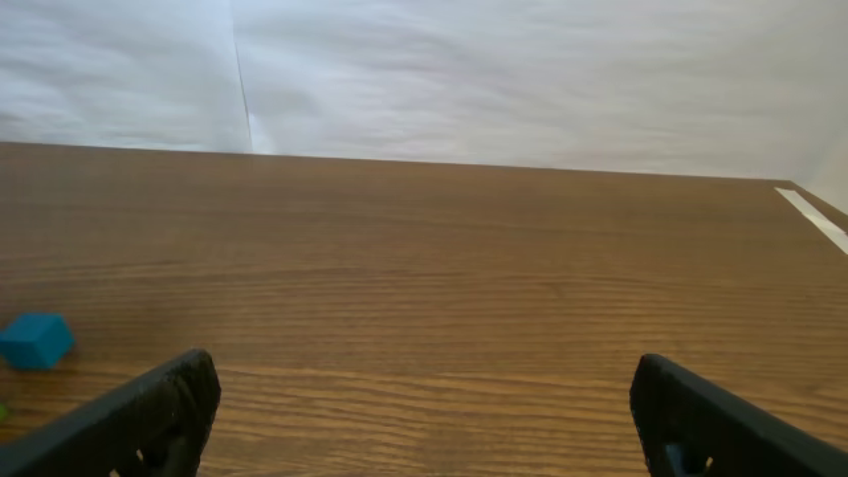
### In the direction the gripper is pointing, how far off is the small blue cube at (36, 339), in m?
0.145 m

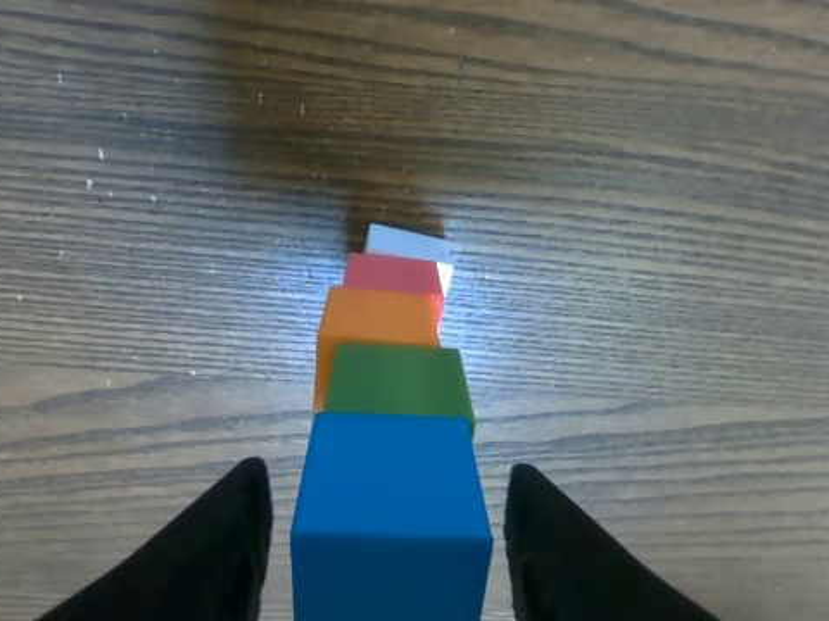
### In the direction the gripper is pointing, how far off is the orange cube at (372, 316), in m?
0.035 m

